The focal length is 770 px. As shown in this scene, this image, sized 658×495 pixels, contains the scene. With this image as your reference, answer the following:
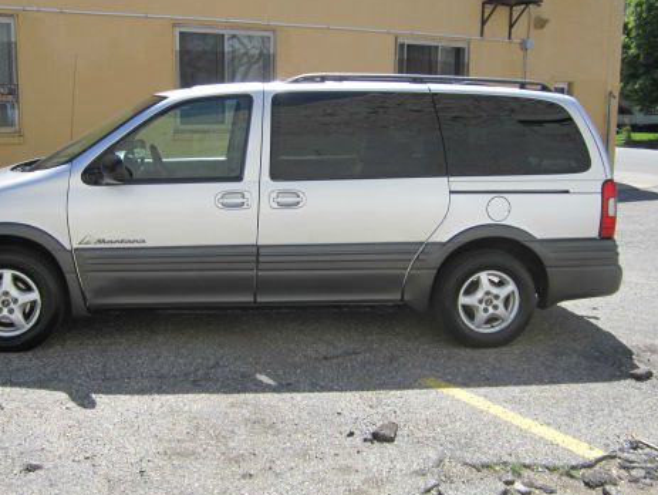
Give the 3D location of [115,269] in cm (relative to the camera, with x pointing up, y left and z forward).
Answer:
(-14, 138, 492)

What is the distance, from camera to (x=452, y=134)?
209 inches

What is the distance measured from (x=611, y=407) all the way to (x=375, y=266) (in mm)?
1650

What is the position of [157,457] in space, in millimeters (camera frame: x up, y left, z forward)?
(-1004, 825, 3681)

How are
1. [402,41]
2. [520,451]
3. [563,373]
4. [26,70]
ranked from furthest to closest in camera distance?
[402,41] → [26,70] → [563,373] → [520,451]

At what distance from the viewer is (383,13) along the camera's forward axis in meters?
12.7

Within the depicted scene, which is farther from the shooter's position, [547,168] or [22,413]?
[547,168]

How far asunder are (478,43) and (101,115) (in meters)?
7.01

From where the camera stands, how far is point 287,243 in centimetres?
507

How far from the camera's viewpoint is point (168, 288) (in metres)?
5.00

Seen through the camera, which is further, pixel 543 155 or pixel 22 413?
pixel 543 155

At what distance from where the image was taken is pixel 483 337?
5363 millimetres

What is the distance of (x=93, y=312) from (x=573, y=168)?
3.43 metres

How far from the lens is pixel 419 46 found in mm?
13323

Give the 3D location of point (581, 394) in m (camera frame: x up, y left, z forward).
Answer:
(-0.87, -1.49, 4.68)

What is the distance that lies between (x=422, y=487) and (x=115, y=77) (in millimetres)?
8487

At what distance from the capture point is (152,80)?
35.1ft

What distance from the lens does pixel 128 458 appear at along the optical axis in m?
3.65

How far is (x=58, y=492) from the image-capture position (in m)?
3.32

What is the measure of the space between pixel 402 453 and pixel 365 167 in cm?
205

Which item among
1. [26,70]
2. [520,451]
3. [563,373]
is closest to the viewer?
[520,451]

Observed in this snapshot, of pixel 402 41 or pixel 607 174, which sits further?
pixel 402 41

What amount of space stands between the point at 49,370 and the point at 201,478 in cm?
167
